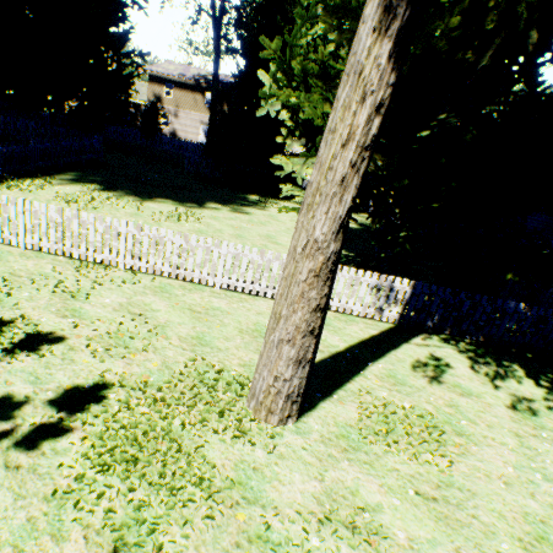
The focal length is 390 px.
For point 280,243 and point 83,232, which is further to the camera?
point 280,243

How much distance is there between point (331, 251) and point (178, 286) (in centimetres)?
571

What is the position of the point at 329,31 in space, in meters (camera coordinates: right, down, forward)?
(1.24, -5.85, 9.64)

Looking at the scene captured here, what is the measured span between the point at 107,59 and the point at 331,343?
2604 centimetres

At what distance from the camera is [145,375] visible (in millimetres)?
6340

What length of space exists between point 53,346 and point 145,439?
2681 millimetres

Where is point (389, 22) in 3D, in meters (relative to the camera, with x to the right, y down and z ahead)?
(1.18, -2.67, 4.27)

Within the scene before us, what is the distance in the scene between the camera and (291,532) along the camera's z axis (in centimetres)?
437

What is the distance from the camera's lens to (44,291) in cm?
815

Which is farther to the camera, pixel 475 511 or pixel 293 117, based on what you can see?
pixel 293 117

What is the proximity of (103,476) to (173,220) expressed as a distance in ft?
38.8

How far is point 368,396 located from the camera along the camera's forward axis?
7.20 m

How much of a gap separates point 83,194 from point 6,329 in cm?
1072

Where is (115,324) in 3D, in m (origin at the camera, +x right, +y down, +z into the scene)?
(-3.16, 0.95, 7.58)

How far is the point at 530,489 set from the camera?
5894 millimetres

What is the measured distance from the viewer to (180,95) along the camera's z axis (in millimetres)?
48661

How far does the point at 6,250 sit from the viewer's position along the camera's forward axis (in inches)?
376

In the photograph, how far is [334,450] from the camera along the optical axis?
225 inches

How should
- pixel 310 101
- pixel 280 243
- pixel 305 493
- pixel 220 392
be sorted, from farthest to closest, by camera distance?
pixel 280 243 → pixel 310 101 → pixel 220 392 → pixel 305 493

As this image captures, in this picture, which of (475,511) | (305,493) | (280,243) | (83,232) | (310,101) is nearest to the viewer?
(305,493)

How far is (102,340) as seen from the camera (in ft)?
22.9

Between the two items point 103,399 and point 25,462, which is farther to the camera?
point 103,399

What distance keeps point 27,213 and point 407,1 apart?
920cm
